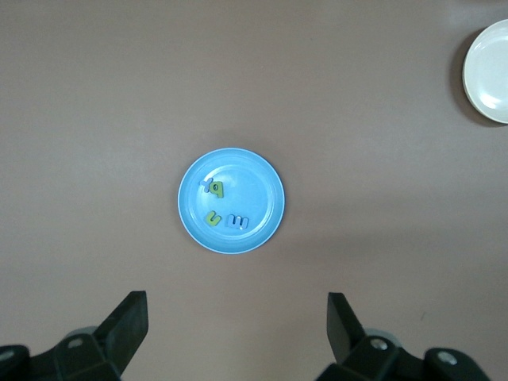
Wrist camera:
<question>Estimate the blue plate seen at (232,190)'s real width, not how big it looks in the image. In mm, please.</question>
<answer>Approximately 200 millimetres.</answer>
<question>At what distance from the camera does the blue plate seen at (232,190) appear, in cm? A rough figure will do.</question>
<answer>About 60 centimetres from the camera.</answer>
